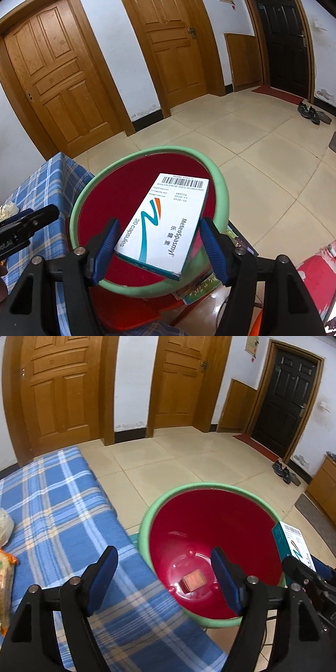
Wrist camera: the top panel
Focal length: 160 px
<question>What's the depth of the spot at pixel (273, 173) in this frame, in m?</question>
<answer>0.82 meters</answer>
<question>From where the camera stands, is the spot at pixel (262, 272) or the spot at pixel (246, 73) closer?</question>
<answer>the spot at pixel (262, 272)</answer>
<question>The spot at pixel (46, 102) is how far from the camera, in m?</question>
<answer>1.19 meters</answer>
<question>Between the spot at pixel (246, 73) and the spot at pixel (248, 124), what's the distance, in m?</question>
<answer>1.29 meters</answer>
